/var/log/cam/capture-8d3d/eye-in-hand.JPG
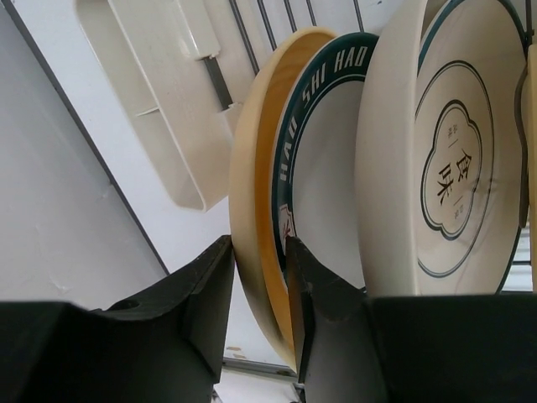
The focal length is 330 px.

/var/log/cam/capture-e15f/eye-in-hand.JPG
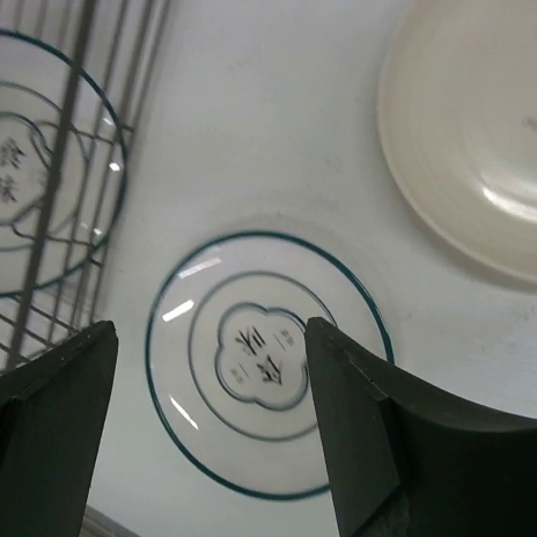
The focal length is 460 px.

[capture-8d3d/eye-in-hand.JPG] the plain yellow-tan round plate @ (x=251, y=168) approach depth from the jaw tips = 0.017 metres
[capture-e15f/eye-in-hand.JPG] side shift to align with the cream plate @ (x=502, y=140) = right: 0.152 metres
